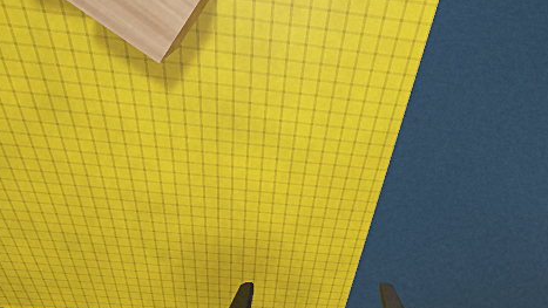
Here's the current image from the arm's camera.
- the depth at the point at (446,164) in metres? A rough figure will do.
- approx. 1.20 metres
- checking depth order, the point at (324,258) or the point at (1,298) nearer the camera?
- the point at (324,258)
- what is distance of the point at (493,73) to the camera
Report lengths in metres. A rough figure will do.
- approx. 0.99 metres
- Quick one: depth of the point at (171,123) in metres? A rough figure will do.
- approx. 0.26 metres
